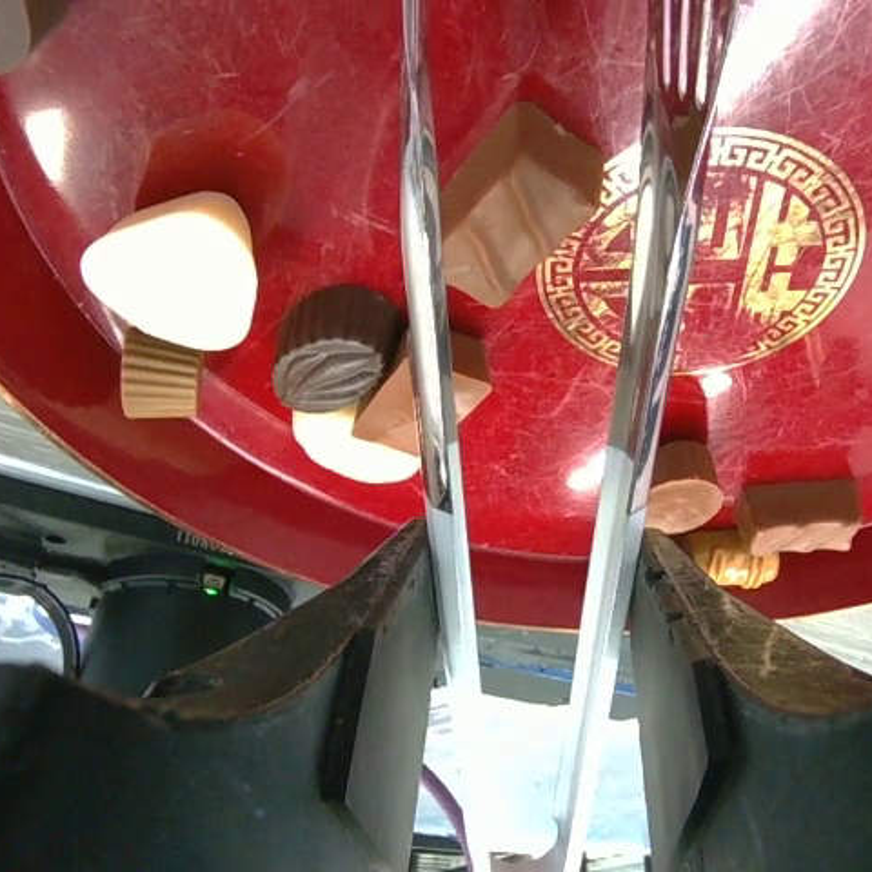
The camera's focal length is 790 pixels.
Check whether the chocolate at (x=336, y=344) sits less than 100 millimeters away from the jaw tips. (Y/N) Y
